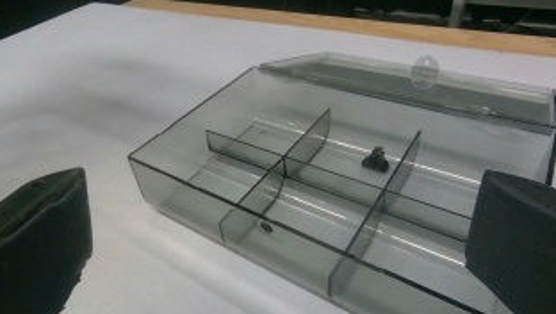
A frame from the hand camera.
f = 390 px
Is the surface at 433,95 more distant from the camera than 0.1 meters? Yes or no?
yes
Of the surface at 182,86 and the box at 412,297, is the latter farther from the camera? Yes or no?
no
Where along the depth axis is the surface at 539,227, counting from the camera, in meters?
~0.077 meters
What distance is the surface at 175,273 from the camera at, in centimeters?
~19.5 centimeters
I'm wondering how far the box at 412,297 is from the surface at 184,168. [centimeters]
~15.4 centimeters
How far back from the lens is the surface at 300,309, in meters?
~0.178 meters
